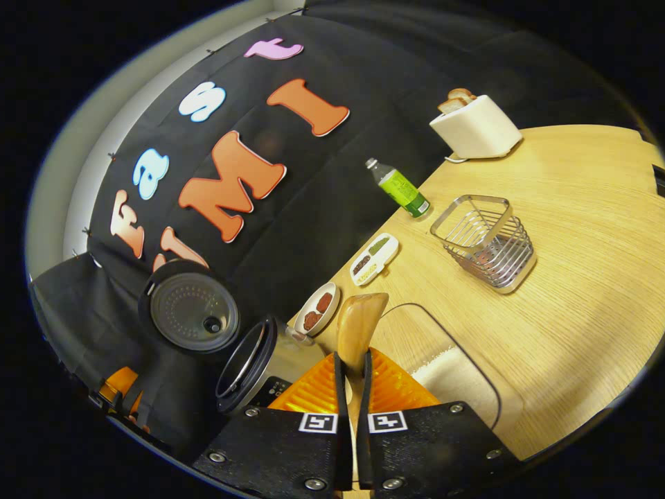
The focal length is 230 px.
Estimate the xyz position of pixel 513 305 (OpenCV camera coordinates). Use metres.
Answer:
(0.195, 0.069, 0.172)

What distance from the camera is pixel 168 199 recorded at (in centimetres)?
68.7

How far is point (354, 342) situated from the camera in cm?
11.6

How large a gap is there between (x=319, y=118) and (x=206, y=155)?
43.2 cm

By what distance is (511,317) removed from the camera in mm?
166

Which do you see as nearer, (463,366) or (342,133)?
(463,366)

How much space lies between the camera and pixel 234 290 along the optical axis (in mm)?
421

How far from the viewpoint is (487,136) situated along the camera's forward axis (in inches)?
12.98

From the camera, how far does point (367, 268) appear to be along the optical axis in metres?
0.576

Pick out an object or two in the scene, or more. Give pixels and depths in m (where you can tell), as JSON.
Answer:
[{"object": "white toaster", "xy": [476, 126], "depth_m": 0.325}, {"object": "wire chopstick holder", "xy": [485, 240]}, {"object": "rice cooker", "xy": [251, 371]}, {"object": "table", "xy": [598, 242]}, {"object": "green bottle", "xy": [400, 188], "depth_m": 0.486}, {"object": "wooden spoon", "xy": [359, 326], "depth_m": 0.118}]

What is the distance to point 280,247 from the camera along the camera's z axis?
78.7cm

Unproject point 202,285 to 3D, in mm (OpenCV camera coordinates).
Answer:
(-267, 81, 390)

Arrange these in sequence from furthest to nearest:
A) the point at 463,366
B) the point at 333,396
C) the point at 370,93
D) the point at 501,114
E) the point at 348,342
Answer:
1. the point at 370,93
2. the point at 501,114
3. the point at 463,366
4. the point at 348,342
5. the point at 333,396

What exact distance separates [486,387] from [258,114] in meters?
0.941

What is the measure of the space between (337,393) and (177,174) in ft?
3.062

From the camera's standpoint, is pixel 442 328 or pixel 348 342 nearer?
pixel 348 342

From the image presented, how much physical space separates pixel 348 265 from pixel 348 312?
655 mm

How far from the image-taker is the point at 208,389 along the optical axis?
0.654m
